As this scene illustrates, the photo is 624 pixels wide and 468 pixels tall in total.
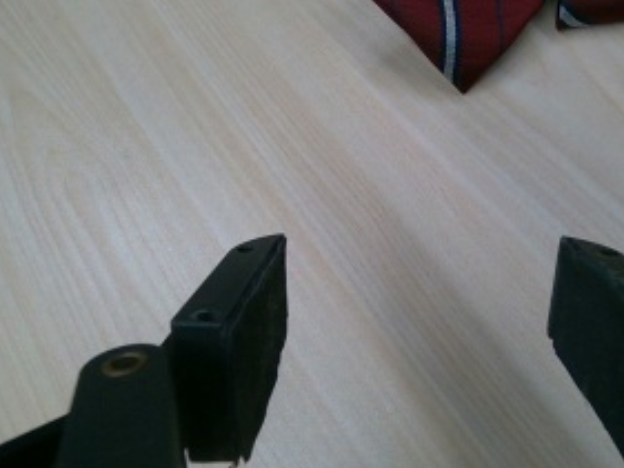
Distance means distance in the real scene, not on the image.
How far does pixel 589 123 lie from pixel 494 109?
34mm

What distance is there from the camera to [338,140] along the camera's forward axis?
18.3 centimetres

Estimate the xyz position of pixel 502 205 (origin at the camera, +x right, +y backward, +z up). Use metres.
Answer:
(0.067, -0.162, 0.010)

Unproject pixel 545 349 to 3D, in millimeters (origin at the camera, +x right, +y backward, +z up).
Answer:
(75, -147, -37)

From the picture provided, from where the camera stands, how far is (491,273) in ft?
0.516

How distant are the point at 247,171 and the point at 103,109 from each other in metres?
0.072

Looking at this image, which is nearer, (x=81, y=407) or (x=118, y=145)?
(x=81, y=407)

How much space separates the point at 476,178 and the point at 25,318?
0.576 ft

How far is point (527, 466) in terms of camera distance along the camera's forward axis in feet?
0.461

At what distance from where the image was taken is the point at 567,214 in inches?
6.13

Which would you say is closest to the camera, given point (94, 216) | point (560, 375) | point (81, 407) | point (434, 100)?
point (81, 407)

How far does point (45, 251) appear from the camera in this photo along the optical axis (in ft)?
0.660

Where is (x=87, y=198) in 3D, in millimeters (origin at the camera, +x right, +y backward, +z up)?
(-88, -203, 14)

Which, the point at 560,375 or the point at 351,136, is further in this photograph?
the point at 351,136

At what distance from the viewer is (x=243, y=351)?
0.074 metres

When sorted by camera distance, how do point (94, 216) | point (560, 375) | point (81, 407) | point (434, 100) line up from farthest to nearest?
point (94, 216) > point (434, 100) > point (560, 375) > point (81, 407)

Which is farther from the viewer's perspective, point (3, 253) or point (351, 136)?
point (3, 253)

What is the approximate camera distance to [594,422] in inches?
5.47

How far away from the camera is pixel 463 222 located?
0.537ft

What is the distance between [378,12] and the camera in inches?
7.58

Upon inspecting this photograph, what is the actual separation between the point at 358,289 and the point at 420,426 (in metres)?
0.049

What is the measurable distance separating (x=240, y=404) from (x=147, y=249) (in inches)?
5.08

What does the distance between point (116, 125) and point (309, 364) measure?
126mm
